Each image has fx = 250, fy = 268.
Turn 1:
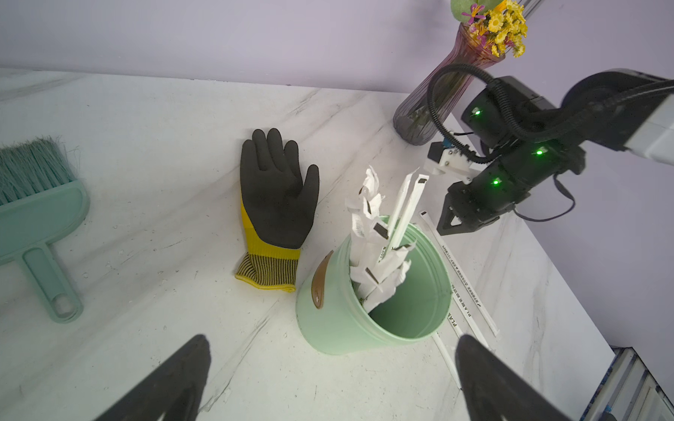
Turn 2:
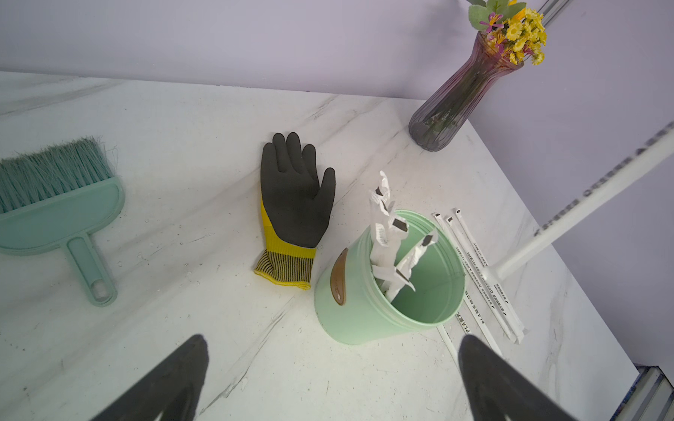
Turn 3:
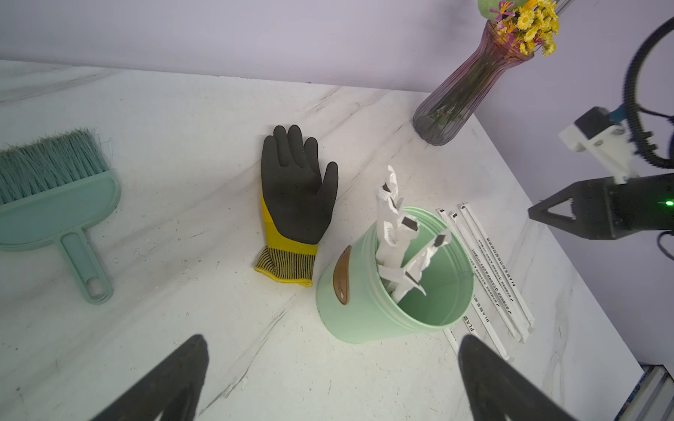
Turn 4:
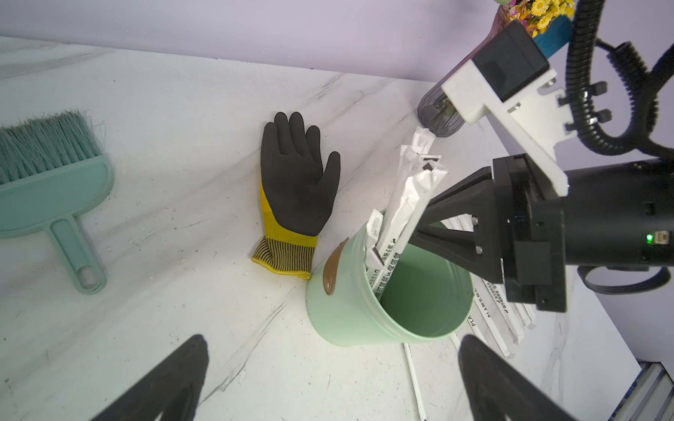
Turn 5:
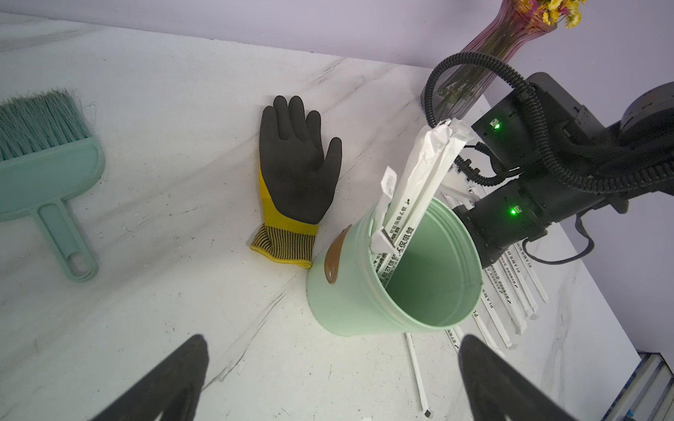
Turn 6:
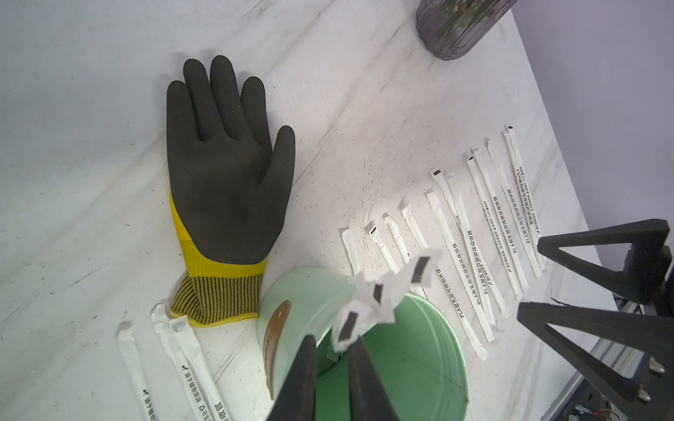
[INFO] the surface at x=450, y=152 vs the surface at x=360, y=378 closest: surface at x=360, y=378
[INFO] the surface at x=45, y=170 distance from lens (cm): 20.4
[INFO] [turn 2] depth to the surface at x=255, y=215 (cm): 36.2
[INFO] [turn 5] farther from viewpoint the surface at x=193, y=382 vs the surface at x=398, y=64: surface at x=398, y=64
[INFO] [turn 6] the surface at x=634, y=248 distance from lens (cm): 20.3
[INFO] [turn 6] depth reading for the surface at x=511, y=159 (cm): 43.4
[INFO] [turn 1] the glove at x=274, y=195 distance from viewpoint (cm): 36.2
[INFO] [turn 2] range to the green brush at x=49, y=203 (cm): 27.2
